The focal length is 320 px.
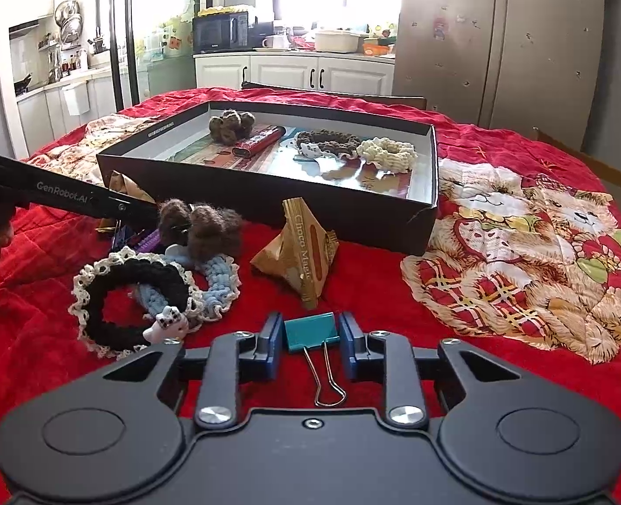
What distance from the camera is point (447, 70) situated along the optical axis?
3.631ft

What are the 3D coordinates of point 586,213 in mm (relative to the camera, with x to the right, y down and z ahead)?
(329, -43, 282)

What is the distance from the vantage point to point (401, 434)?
5.2cm

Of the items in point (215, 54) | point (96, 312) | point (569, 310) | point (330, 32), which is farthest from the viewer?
point (215, 54)

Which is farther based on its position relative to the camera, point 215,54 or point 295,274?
point 215,54

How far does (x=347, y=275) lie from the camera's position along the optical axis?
20.4 centimetres

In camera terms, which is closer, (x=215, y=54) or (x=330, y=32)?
(x=330, y=32)

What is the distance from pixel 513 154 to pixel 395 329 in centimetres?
39.0

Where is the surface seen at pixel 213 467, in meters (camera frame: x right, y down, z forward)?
(-0.016, 0.035, 0.043)

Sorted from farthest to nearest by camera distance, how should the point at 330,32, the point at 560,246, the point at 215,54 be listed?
the point at 215,54
the point at 330,32
the point at 560,246

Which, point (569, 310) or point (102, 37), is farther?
point (102, 37)

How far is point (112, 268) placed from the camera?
15.1 centimetres

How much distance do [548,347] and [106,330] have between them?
0.246m

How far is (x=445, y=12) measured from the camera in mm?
963

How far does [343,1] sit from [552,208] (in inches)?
85.88

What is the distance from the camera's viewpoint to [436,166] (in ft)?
0.844

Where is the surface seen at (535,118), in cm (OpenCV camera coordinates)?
(95.0, -55.4, 105.1)

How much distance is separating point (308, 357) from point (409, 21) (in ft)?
4.573

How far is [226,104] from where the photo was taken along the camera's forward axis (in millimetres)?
426

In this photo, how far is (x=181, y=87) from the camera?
6.585 ft

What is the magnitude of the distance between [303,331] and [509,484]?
0.378ft

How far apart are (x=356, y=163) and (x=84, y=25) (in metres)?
4.166

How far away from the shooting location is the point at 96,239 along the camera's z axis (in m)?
0.227
